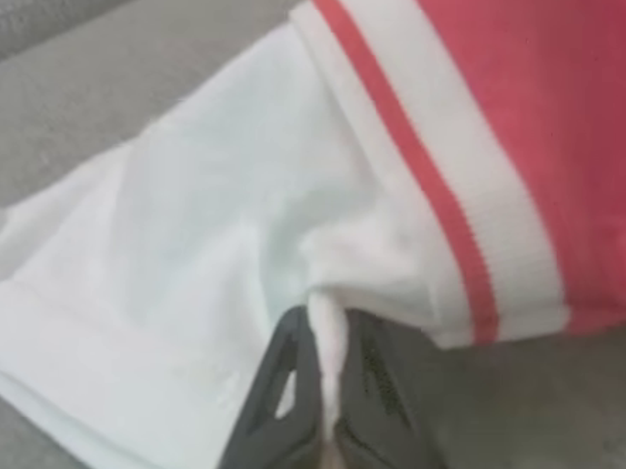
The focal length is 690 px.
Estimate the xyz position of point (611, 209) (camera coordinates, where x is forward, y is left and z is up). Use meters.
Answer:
(0.096, -0.042, 0.003)

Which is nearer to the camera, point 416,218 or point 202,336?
point 416,218

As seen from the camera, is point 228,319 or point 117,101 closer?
point 228,319

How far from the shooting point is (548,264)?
9.0cm

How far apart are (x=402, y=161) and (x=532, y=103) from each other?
2.0cm

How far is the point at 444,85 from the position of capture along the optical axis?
9.9 cm

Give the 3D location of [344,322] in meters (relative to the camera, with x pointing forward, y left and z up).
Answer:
(0.093, -0.004, -0.012)

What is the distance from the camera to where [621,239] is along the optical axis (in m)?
0.094

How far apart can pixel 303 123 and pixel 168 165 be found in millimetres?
33

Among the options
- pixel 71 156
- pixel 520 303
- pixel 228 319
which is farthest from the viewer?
pixel 71 156

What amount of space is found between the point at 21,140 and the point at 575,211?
0.166 meters

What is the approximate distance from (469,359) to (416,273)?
3.4 cm

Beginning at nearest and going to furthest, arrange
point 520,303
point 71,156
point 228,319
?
point 520,303, point 228,319, point 71,156

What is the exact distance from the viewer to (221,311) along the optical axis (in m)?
0.116

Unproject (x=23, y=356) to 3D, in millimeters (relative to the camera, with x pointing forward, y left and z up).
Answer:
(136, 57, -24)

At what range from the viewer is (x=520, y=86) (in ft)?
0.319

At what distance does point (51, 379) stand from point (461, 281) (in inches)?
3.21

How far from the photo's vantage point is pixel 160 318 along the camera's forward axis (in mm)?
125

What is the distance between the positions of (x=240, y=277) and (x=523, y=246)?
47 millimetres

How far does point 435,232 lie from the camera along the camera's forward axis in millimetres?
92

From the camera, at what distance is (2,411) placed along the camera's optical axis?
131mm

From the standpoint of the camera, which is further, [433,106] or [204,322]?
[204,322]

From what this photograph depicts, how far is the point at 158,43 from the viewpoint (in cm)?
23.3
